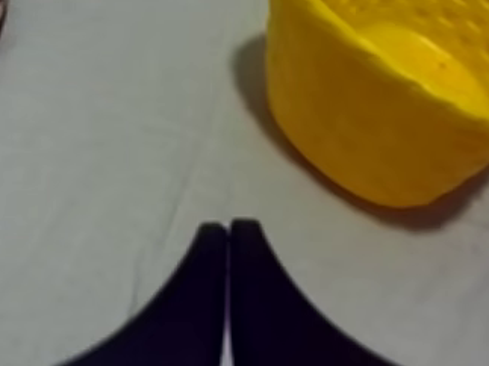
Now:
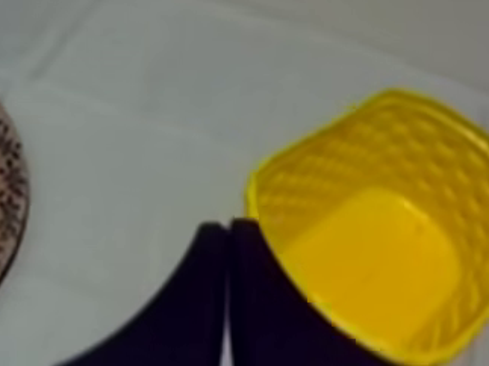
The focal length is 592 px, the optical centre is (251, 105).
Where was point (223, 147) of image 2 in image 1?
out of view
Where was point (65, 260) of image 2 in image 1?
[46, 67]
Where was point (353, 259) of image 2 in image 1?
hidden
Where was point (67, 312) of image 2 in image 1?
[45, 118]
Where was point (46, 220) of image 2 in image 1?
[25, 29]
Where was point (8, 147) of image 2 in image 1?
out of view
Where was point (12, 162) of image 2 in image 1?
out of view
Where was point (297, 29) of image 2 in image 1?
out of view
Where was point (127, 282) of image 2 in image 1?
[120, 90]
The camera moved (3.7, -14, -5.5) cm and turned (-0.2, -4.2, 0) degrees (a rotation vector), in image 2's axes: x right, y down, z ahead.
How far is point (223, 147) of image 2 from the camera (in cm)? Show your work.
In image 1: out of view, so can't triangulate
Estimated depth ≈ 51.8 cm
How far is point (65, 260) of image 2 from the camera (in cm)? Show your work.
In image 1: (46, 67)
Lens distortion: too large to triangulate
Estimated depth ≈ 41.3 cm
